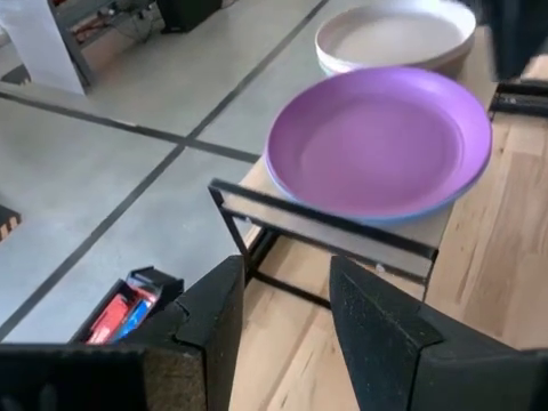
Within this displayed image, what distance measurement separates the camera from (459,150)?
328 mm

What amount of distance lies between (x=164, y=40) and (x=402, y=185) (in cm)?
365.9

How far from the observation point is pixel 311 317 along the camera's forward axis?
16.88 inches

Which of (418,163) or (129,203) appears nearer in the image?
(418,163)

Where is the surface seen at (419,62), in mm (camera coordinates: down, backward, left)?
(-153, -402, -155)

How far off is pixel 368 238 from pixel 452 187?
78 millimetres

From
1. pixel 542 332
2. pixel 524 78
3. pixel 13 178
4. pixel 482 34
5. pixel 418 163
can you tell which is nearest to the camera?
pixel 418 163

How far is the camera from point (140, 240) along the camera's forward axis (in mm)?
1775

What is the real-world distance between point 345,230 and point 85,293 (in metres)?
1.65

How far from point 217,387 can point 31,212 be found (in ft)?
8.10

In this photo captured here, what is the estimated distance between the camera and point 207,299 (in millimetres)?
75

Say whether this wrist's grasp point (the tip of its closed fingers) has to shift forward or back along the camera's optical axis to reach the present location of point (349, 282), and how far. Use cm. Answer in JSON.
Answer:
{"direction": "back", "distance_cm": 2.2}

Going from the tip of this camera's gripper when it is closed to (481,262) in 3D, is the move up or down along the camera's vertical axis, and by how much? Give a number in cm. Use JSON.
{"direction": "down", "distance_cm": 4.6}

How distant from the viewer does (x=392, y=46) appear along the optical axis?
473mm

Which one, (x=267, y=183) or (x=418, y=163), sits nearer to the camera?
(x=418, y=163)

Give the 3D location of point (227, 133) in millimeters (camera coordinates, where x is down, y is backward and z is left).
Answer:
(-439, -2235, 282)

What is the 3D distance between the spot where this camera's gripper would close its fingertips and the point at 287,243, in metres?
0.40

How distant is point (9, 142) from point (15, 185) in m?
0.63

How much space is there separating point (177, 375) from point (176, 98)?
281.4 centimetres

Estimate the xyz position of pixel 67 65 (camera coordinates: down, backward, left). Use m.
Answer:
(-1.142, -2.932, 1.684)

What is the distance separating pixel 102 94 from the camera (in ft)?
9.65

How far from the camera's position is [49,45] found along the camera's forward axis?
2.88m

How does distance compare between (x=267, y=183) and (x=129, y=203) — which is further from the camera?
(x=129, y=203)

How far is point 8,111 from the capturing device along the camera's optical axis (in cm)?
309.5

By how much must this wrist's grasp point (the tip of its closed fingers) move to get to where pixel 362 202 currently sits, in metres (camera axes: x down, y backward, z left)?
(-0.022, -0.206, -0.069)

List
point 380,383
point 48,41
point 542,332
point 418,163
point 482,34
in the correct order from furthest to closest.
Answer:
point 48,41, point 482,34, point 542,332, point 418,163, point 380,383

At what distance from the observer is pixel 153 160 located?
7.224ft
